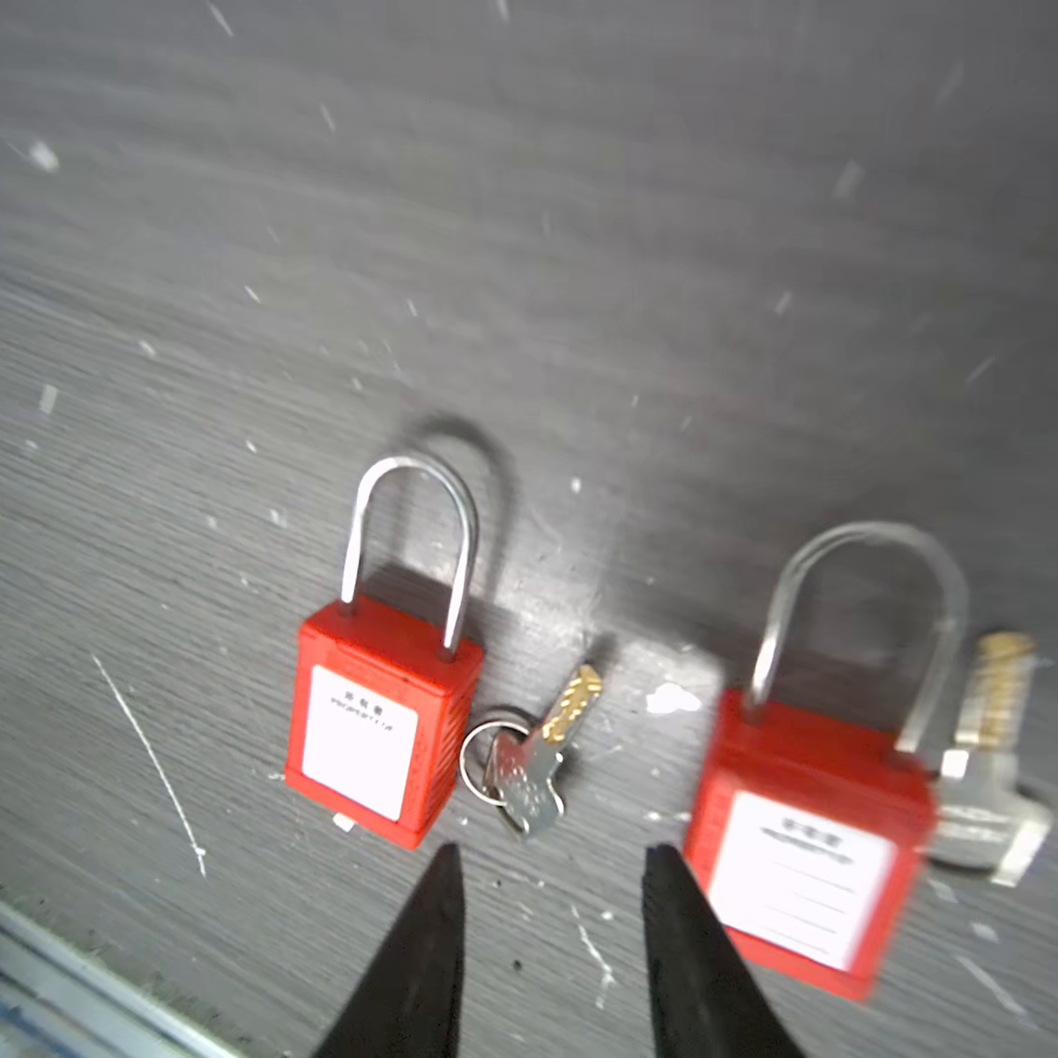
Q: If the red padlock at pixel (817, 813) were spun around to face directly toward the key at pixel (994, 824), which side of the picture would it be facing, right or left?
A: right
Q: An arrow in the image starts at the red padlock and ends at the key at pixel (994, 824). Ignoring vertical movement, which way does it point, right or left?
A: right
